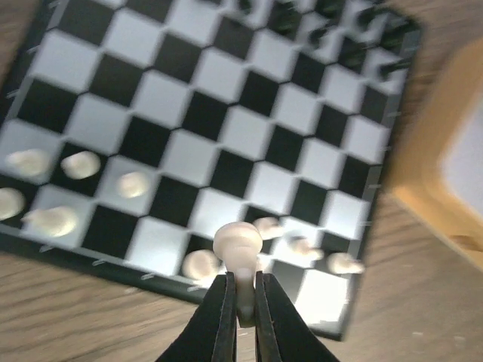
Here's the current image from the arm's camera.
Estimate the distance that separates the board at (245, 122) and the cream-white pawn at (79, 166). Round it. Tell me briefly.

Approximately 11 centimeters.

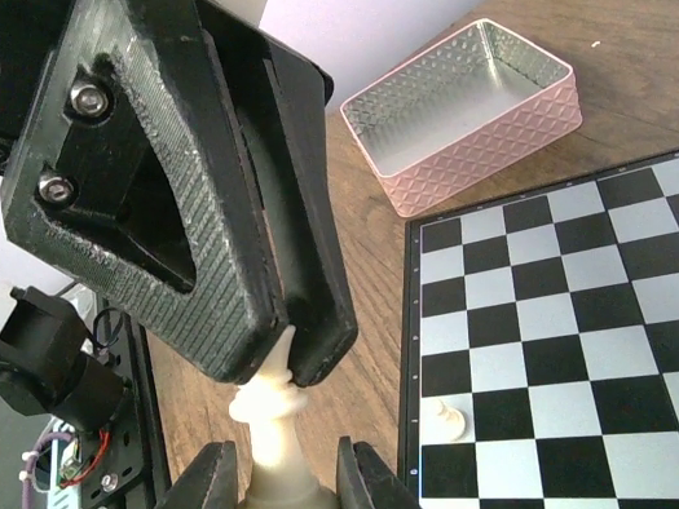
Estimate the distance that separates the tray at (483, 98) and the board at (549, 296). Round it. Tell me briefly.

Approximately 28 centimeters.

